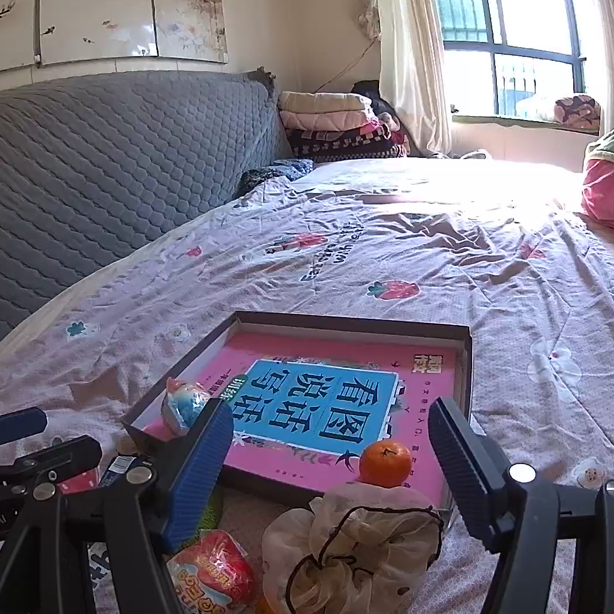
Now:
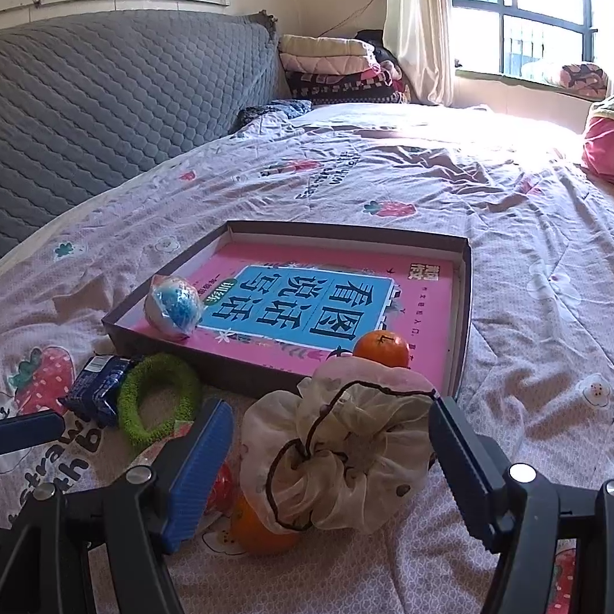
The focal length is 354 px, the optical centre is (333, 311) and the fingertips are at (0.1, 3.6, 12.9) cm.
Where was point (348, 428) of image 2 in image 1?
[355, 539]
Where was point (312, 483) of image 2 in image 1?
[324, 589]
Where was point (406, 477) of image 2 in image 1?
[406, 580]
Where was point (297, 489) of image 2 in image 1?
[311, 594]
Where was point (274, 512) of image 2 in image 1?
[292, 613]
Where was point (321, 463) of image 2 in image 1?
[332, 573]
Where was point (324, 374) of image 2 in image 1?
[333, 493]
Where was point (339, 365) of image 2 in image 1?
[346, 489]
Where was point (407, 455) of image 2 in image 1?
[407, 560]
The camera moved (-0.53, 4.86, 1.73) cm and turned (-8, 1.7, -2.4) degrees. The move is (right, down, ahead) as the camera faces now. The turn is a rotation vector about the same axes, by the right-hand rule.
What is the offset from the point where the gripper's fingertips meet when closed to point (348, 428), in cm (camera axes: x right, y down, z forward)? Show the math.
Match in image 1: (355, 539)
Lens distortion: too large to triangulate
Depth ≈ 17.2 cm
Right of the camera ≈ 0.8 cm
Down from the camera ≈ 5.9 cm
Offset = (right, down, depth) - fingertips = (0.8, 5.9, 17.2) - (0.1, 3.6, 12.9) = (0.7, 2.3, 4.3) cm
Between the fingers? no
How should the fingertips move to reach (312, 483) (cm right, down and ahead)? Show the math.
Match in image 1: (324, 589)
Lens distortion: too large to triangulate
Depth ≈ 15.1 cm
Right of the camera ≈ -1.0 cm
Down from the camera ≈ 8.0 cm
Offset = (right, down, depth) - fingertips = (-1.0, 8.0, 15.1) - (0.1, 3.6, 12.9) = (-1.1, 4.4, 2.2) cm
Between the fingers? no
